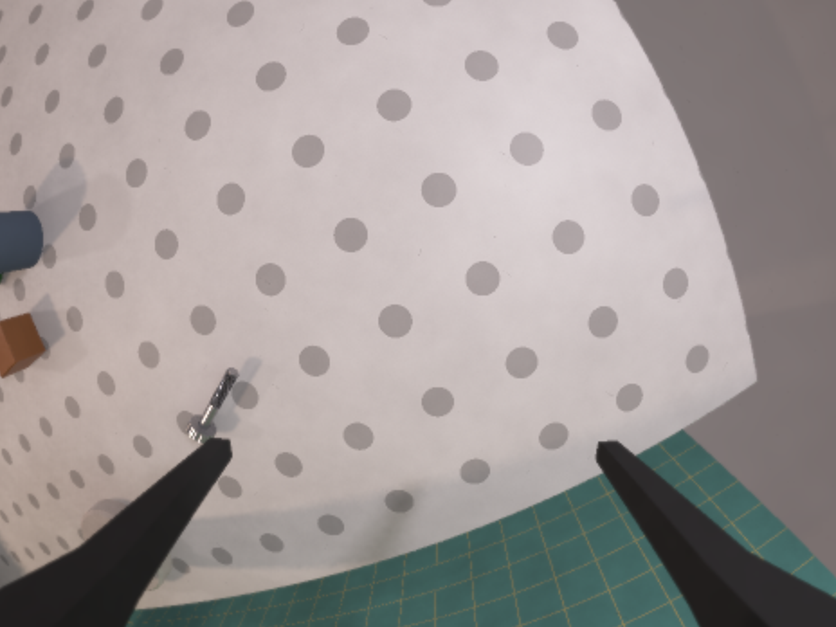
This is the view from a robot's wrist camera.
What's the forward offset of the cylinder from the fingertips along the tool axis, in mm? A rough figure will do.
107
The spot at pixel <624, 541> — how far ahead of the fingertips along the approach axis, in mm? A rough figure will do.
208
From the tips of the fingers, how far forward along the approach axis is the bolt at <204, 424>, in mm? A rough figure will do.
131
